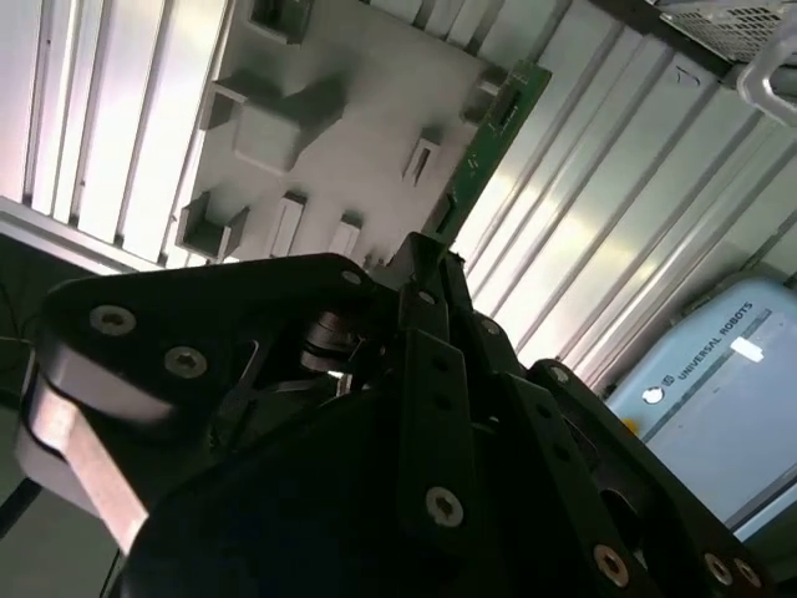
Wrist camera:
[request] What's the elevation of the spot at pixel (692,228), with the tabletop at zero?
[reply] approximately 0 mm
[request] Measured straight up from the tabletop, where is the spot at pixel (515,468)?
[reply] approximately 318 mm
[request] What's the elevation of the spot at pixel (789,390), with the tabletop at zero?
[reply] approximately 30 mm
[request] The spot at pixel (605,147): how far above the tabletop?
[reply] approximately 0 mm
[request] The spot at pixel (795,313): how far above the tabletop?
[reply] approximately 34 mm
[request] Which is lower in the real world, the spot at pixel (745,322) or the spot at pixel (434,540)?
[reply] the spot at pixel (745,322)
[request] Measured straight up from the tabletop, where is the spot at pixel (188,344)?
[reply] approximately 319 mm
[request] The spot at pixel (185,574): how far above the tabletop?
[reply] approximately 350 mm
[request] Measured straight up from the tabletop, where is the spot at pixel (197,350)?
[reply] approximately 319 mm
